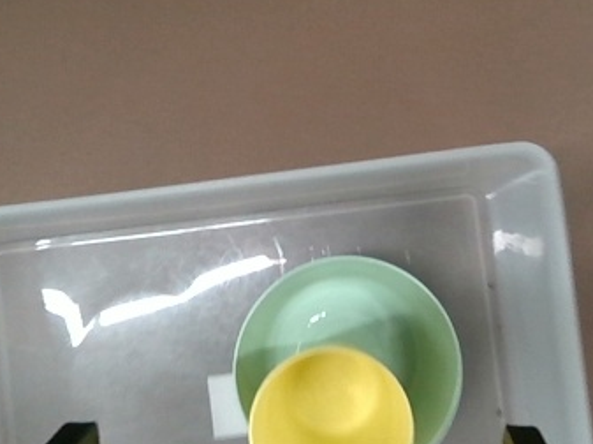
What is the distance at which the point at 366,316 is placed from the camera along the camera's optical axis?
1.316 ft

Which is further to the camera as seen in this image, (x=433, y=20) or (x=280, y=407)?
(x=433, y=20)

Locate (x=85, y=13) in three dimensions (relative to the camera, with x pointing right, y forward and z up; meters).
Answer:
(-0.128, 0.420, 0.127)

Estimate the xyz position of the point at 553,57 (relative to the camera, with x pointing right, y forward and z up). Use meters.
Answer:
(0.157, 0.405, 0.101)

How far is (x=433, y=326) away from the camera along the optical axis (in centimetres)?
37.9

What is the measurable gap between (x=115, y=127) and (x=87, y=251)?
7.5 centimetres

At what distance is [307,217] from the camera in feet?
1.334

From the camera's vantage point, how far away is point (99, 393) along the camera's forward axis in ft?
1.342

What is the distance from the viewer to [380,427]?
13.40 inches

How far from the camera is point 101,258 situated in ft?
1.347

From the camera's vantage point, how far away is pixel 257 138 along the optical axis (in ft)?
1.351

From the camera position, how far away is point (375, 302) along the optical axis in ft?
1.316

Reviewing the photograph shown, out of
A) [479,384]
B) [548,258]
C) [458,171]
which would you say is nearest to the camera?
[548,258]

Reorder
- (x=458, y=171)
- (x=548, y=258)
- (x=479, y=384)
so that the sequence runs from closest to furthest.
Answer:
(x=548, y=258) → (x=458, y=171) → (x=479, y=384)

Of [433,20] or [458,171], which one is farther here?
[433,20]

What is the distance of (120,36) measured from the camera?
41.8cm

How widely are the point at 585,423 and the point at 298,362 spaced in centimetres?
13.6

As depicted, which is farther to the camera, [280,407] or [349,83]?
[349,83]

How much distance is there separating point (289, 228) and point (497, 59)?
16.3 cm

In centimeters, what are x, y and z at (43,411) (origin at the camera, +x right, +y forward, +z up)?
(-14.7, 41.0, -11.0)

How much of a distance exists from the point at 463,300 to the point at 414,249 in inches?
1.66

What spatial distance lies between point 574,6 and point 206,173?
24.7 centimetres
